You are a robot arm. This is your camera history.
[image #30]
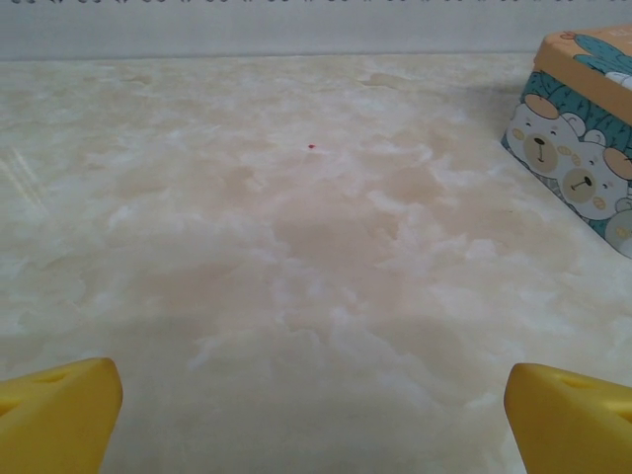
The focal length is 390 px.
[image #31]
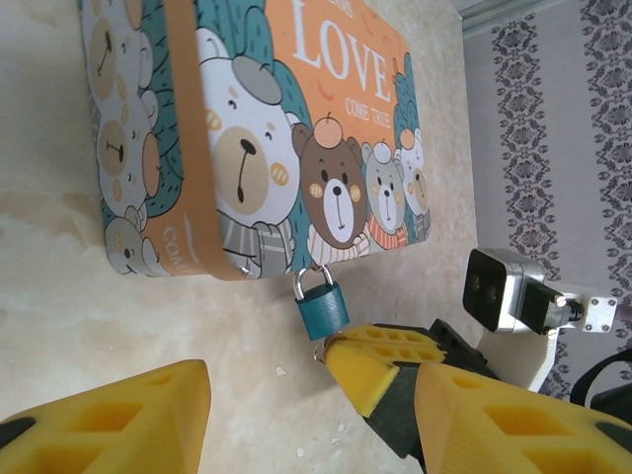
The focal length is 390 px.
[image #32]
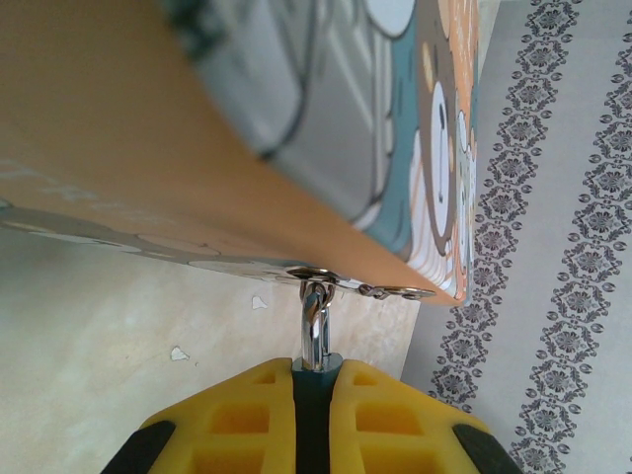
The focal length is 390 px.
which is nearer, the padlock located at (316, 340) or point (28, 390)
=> the padlock located at (316, 340)
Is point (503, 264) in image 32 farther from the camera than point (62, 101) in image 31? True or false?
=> true
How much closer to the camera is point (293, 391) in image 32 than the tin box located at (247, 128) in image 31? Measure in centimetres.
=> 4.6 centimetres
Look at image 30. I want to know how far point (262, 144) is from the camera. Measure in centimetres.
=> 27.7 centimetres
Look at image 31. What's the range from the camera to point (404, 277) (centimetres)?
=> 38.7 centimetres
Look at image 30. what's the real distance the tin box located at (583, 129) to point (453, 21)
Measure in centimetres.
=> 25.8 centimetres
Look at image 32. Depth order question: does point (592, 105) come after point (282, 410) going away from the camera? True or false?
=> true
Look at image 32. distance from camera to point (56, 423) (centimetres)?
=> 12.1 centimetres
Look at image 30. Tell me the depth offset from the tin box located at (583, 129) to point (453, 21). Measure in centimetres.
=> 19.3 centimetres
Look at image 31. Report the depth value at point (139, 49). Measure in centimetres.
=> 12.7 centimetres
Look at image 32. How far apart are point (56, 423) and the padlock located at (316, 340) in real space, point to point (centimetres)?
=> 9.6 centimetres
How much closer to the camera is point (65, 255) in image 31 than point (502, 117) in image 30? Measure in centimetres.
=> 16.4 centimetres
